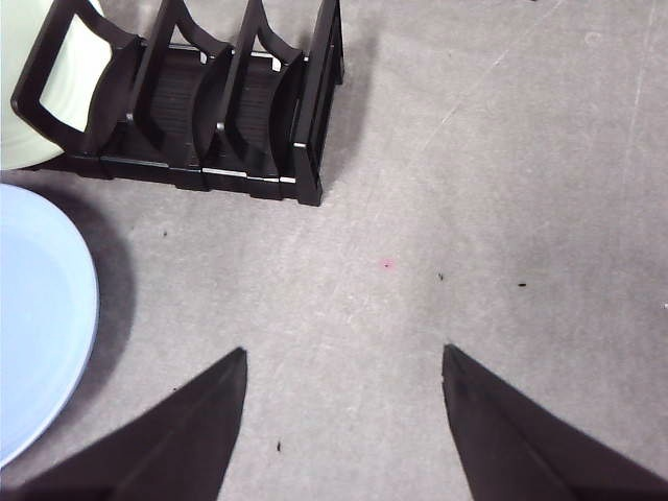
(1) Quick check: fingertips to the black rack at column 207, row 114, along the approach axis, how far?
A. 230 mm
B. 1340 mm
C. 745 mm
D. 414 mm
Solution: A. 230 mm
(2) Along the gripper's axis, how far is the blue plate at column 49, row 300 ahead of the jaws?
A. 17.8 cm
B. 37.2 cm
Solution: A. 17.8 cm
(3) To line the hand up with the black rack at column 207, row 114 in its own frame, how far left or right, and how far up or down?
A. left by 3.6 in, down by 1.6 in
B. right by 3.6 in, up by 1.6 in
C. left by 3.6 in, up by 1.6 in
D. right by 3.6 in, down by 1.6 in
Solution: C. left by 3.6 in, up by 1.6 in
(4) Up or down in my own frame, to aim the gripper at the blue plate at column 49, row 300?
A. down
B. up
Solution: A. down
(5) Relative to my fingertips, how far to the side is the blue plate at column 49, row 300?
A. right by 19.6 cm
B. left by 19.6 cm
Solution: B. left by 19.6 cm
